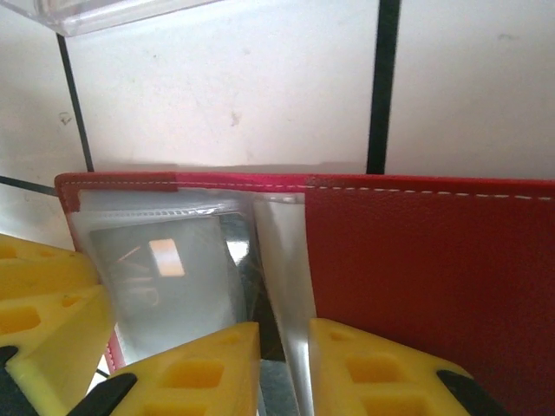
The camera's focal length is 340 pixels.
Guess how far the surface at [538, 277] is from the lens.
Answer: 62 mm.
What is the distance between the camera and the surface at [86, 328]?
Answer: 104 mm.
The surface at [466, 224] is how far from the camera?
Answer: 65 mm.
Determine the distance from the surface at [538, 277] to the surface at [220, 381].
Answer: 61 mm.
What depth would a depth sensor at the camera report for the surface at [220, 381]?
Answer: 62 mm.
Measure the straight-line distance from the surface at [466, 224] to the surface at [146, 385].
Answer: 66 mm.
